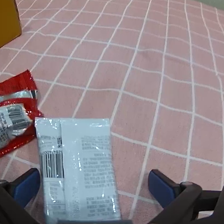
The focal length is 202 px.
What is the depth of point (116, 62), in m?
0.236
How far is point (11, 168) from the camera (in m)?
0.164
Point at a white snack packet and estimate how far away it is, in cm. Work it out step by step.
Pixel: (76, 158)
Endpoints: (41, 174), (113, 166)
Span in pixels = √((113 − 41)² + (174 − 166)²) = 72 px
Real span ≈ 5.3 cm
Depth = focal length × real span / span in pixels = 202 × 5.3 / 72 = 14.9 cm
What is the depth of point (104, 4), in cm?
33.7
